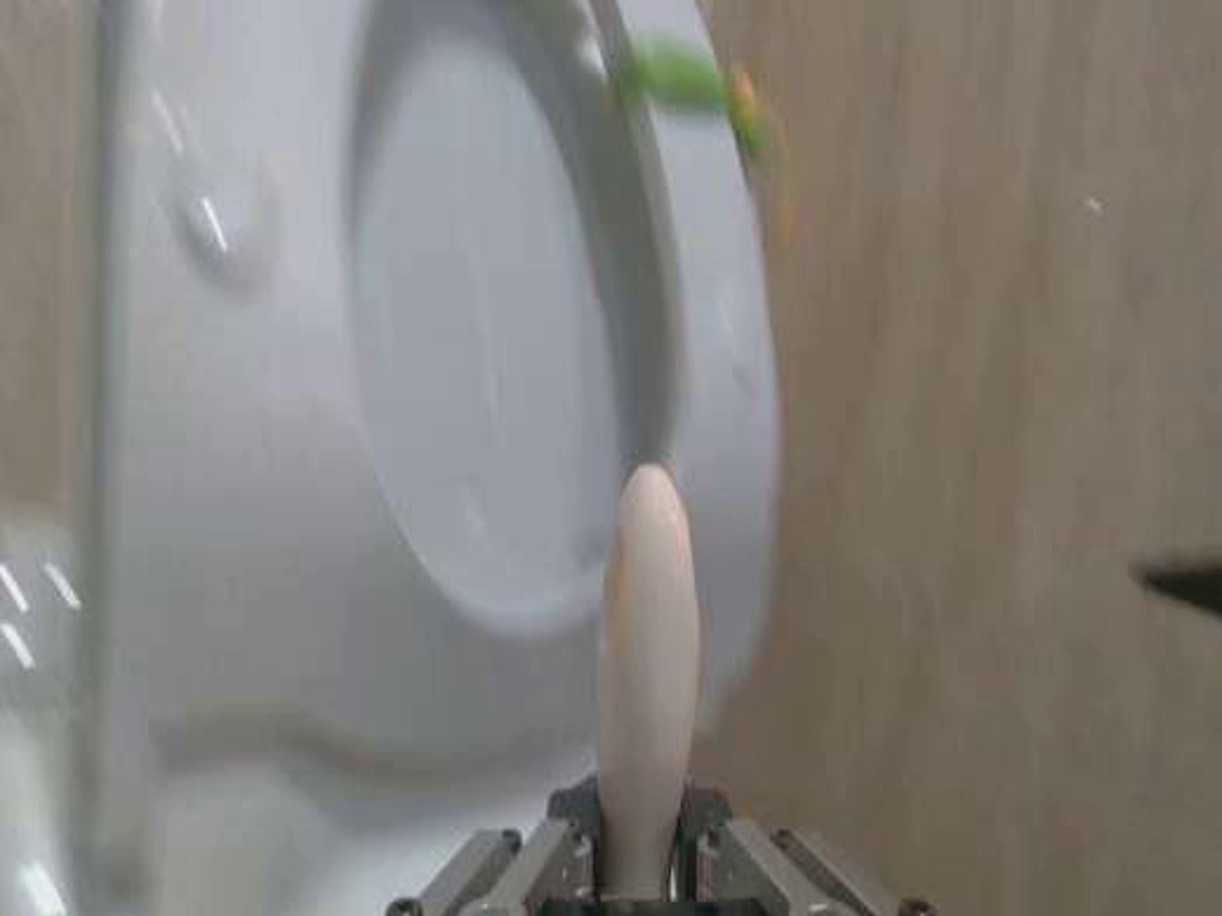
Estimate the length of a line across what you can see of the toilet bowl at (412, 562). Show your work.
Actual span ≈ 44.5 cm
Opposite edges: (3, 562), (768, 562)
Span in the image = 768 - 3 = 765 px
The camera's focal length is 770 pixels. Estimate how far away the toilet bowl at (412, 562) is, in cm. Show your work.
Depth = focal length × actual span / span in the image = 770 × 44.5 / 765 = 44.8 cm
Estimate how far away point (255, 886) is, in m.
0.35
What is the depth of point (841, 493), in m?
0.81
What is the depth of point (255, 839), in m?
0.35
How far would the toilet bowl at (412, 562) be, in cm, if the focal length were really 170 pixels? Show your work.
Depth = focal length × actual span / span in the image = 170 × 44.5 / 765 = 9.9 cm
